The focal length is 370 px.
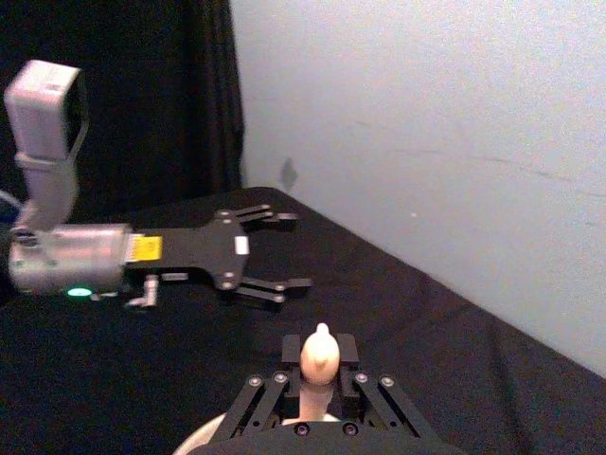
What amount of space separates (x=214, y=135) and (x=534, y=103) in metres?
0.69

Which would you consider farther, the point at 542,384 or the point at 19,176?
the point at 19,176

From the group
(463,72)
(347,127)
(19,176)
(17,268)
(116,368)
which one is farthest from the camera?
(19,176)

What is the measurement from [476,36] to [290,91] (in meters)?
0.38

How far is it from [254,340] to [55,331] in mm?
218

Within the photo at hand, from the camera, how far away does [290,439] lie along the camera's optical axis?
94 millimetres

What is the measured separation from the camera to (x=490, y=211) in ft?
1.38

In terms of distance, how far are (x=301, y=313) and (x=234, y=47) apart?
65.4cm

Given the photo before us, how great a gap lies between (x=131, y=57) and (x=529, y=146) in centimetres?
75.7

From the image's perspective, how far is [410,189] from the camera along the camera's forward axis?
51.2 cm

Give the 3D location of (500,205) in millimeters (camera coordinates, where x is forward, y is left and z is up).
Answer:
(409, -220, 25)

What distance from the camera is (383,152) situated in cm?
53.7

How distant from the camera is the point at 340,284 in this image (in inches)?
19.58

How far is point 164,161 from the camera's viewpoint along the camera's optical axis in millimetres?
877

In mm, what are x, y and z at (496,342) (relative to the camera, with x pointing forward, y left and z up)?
(395, -209, -122)

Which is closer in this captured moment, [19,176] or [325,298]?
[325,298]

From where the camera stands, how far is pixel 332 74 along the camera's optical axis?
586 mm

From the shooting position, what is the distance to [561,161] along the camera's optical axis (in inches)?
13.69

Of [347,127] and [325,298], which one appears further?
[347,127]

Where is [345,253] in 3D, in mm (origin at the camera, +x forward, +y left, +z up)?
(569, -67, -39)

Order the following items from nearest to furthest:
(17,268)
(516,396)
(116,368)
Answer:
(17,268), (516,396), (116,368)

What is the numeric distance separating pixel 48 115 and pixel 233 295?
0.17 meters

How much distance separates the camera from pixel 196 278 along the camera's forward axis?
306mm
